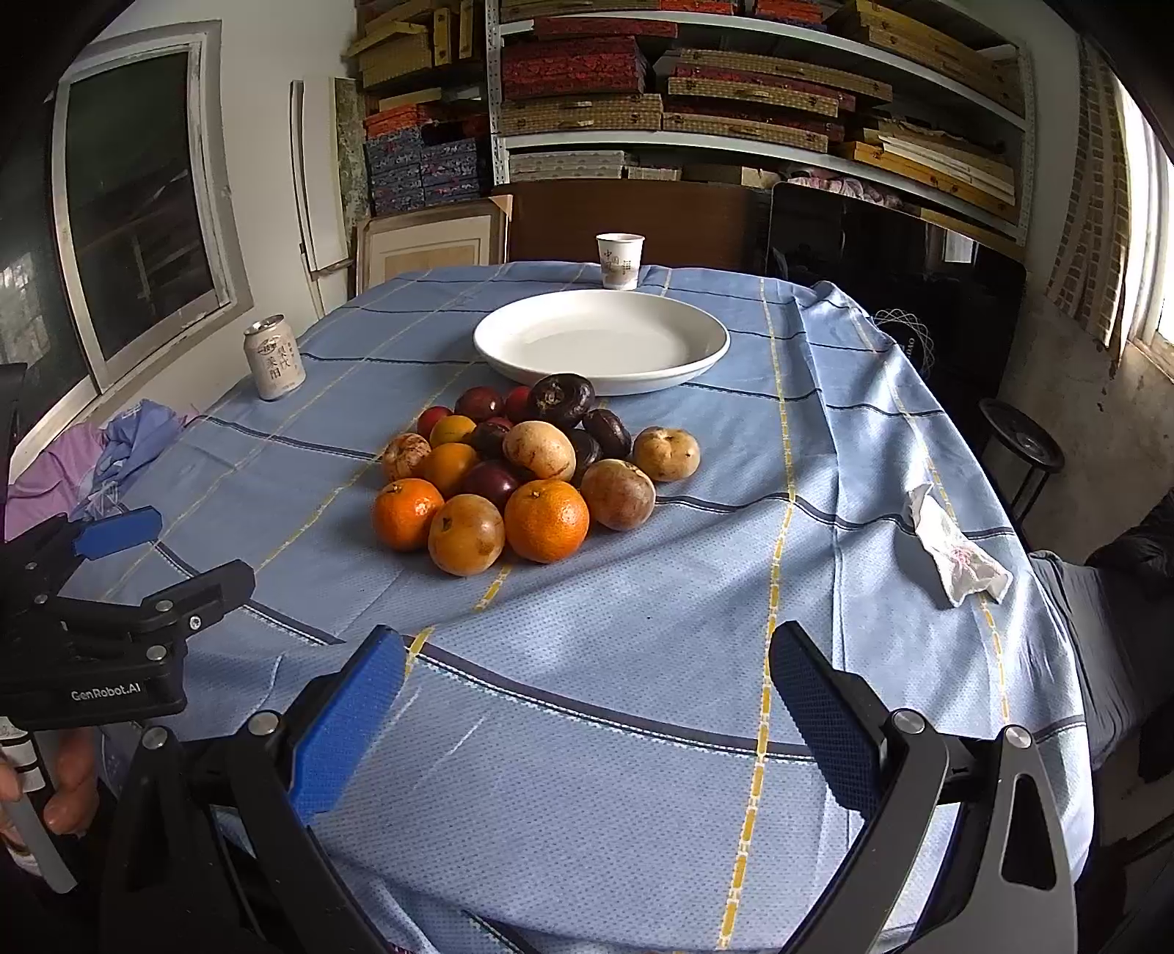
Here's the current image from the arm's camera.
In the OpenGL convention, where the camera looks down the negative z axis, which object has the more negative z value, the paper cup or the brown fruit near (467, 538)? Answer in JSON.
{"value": "the paper cup"}
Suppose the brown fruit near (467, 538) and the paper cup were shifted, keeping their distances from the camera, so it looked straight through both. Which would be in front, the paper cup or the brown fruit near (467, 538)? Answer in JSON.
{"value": "the brown fruit"}
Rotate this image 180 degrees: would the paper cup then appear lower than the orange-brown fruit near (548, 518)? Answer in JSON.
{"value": "yes"}
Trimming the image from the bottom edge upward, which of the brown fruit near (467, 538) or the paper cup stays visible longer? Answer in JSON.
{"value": "the paper cup"}
